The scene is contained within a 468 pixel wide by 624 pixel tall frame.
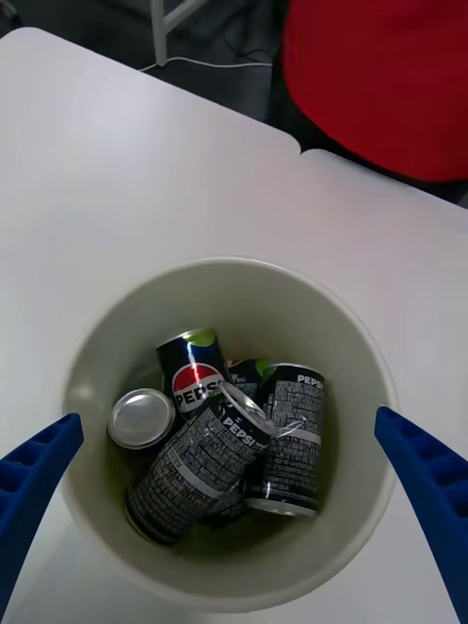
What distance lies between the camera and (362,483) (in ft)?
0.772

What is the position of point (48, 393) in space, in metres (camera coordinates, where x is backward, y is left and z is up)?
(-0.437, 0.211, -0.091)

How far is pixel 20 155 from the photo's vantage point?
23.42 inches

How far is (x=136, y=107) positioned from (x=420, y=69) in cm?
44.8

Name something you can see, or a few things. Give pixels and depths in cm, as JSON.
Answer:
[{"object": "round red-white-blue logo", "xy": [196, 375], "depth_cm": 29.7}]

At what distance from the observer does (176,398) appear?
0.988ft

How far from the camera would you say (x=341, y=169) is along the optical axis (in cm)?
63.1

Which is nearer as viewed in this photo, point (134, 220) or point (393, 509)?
point (393, 509)

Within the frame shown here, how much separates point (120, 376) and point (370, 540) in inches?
12.50

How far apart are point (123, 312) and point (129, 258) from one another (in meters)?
0.282

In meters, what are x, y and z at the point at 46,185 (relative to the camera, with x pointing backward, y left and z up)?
(-0.572, 0.280, 0.193)

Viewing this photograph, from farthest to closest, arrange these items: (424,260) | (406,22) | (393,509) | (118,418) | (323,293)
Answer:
(424,260)
(406,22)
(393,509)
(118,418)
(323,293)

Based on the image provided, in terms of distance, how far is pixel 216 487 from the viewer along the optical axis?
0.242 meters

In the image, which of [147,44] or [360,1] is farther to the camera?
[147,44]

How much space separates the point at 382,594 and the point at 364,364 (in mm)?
283

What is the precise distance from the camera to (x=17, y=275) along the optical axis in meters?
0.497

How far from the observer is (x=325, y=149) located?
67.9 cm

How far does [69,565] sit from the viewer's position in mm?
370
